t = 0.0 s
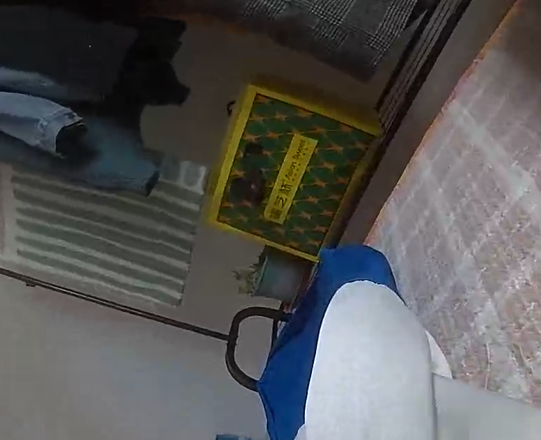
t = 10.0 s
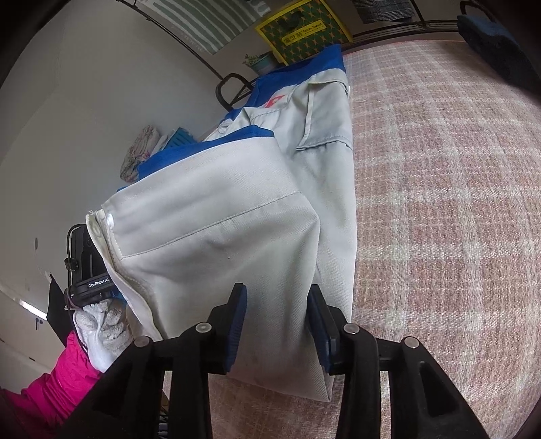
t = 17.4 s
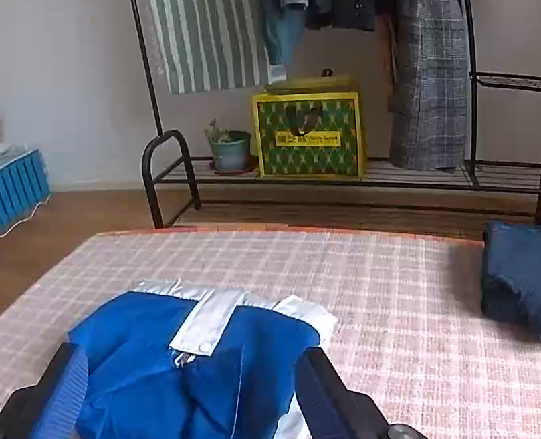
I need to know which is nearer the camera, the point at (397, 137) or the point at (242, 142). The point at (397, 137)
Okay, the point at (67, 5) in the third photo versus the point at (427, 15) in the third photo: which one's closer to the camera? The point at (427, 15) in the third photo
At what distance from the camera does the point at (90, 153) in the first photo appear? Approximately 29.4 inches
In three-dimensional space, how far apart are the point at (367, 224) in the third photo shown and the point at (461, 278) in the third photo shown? Approximately 31.5 inches
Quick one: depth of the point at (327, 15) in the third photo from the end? Approximately 24.5 inches
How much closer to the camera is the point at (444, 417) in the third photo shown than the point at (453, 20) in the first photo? 10.6 inches
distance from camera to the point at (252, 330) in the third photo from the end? Approximately 66.1 inches
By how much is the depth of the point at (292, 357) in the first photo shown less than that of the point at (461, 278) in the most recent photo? 8.6 inches
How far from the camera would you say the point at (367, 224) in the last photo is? Approximately 56.9 inches
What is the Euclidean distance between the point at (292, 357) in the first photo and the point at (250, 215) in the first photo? Approximately 21.1 inches
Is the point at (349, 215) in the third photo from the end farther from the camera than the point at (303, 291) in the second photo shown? Yes
